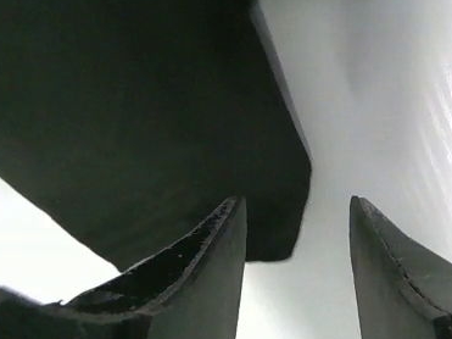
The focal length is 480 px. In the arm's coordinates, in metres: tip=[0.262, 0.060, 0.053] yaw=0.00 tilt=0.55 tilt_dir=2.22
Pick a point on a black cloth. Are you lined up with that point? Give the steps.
Black cloth: pixel (84, 46)
Going straight down, the gripper lands at: (333, 142)
Offset right in the picture ≈ -0.083 m
Offset up in the picture ≈ 0.039 m
Picture right, in the arm's axes = (cos(yaw), sin(yaw)) = (cos(0.00), sin(0.00)) = (1.000, 0.000)
Picture up, in the arm's axes = (-sin(yaw), cos(yaw)) = (0.000, 1.000)
Move = offset right × picture right + offset up × picture up = -0.083 × (1.000, 0.000) + 0.039 × (0.000, 1.000) = (-0.083, 0.039) m
Goal = tip + move = (0.262, 0.060) + (-0.083, 0.039) = (0.179, 0.099) m
Length of the move = √((-0.083)² + 0.039²) = 0.092 m
Lined up (within 0.02 m)? 0.092 ≥ 0.02, so no
